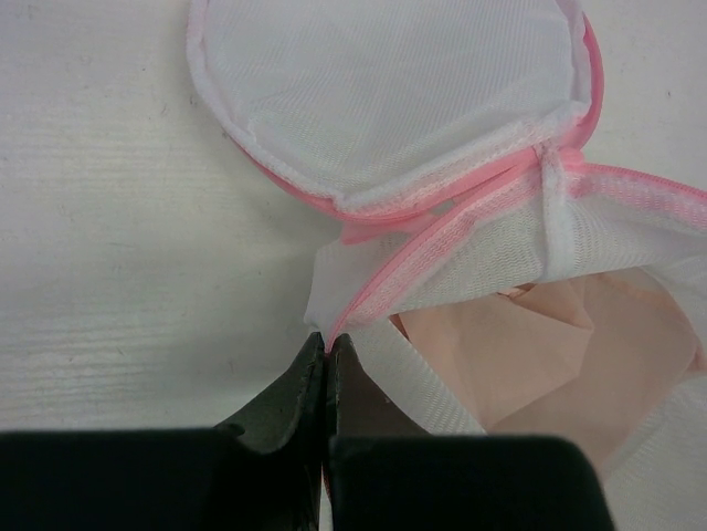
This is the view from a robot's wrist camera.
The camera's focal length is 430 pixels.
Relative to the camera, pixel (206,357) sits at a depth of 19 cm.
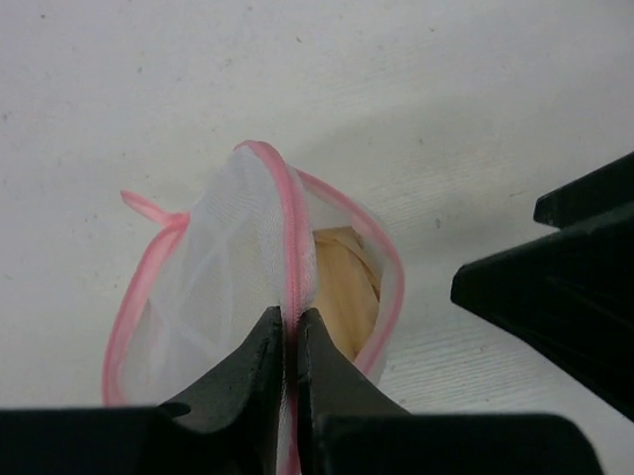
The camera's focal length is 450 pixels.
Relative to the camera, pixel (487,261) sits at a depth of 14 cm.
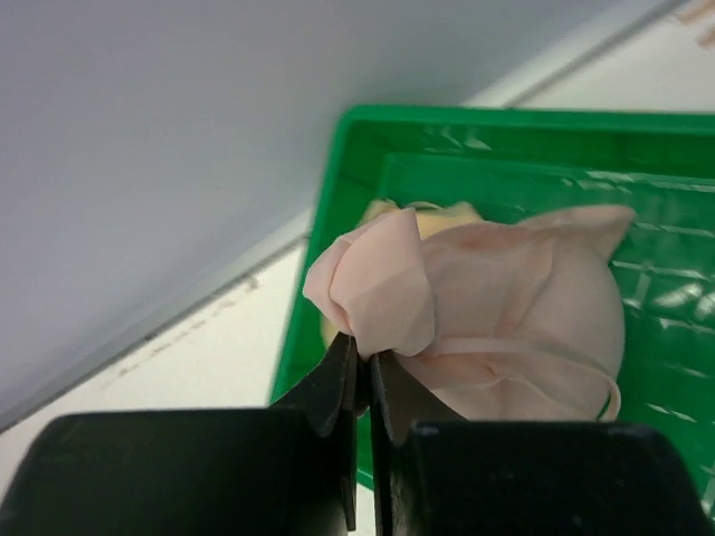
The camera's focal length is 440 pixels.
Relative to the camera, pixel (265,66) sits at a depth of 26 cm.
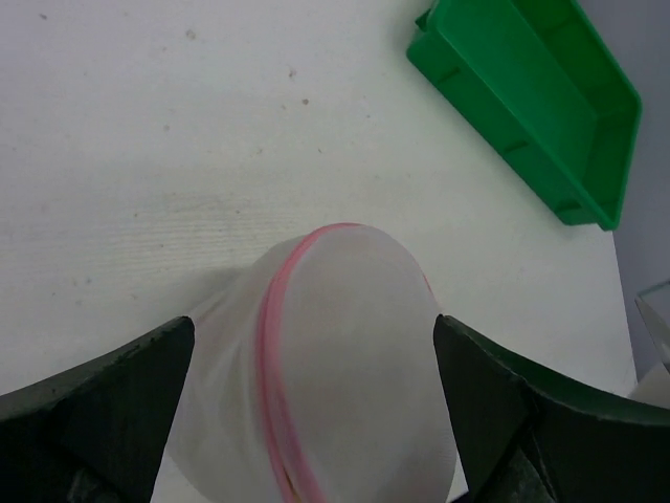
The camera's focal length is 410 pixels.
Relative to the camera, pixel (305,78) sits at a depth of 38 cm.
